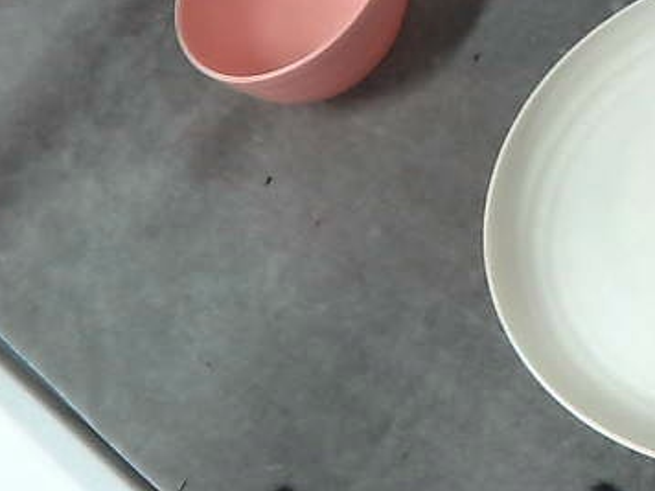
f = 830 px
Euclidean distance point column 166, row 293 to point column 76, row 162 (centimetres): 12.4
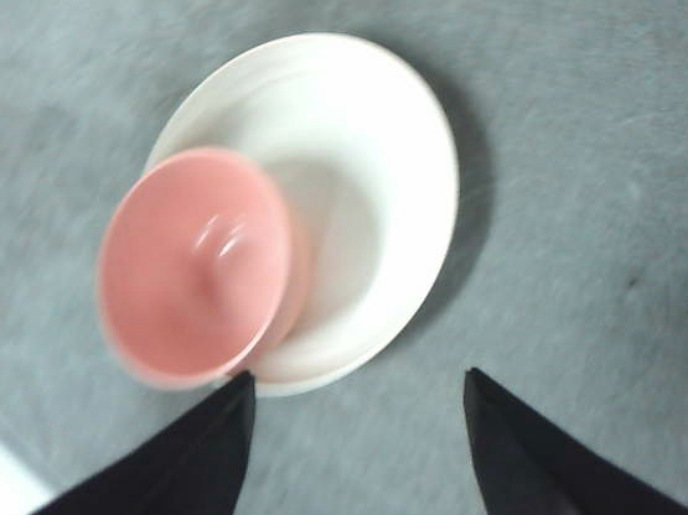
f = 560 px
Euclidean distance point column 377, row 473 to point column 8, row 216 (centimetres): 35.2
